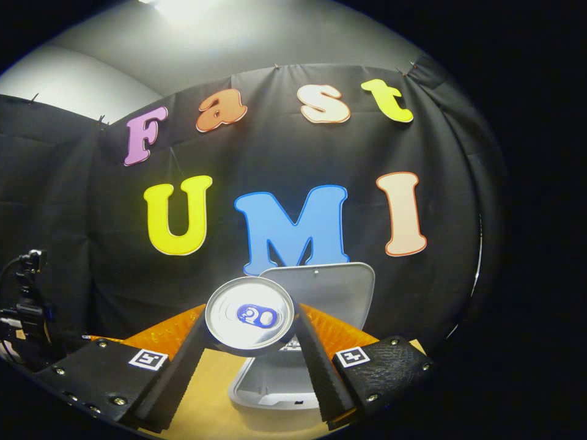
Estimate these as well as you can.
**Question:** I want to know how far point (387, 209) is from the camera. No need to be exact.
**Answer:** about 57 cm

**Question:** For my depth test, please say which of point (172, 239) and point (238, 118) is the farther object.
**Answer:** point (238, 118)

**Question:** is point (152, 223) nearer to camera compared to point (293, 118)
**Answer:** yes

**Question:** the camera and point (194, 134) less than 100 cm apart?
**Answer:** yes

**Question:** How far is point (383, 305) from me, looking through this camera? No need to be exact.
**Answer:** about 55 cm

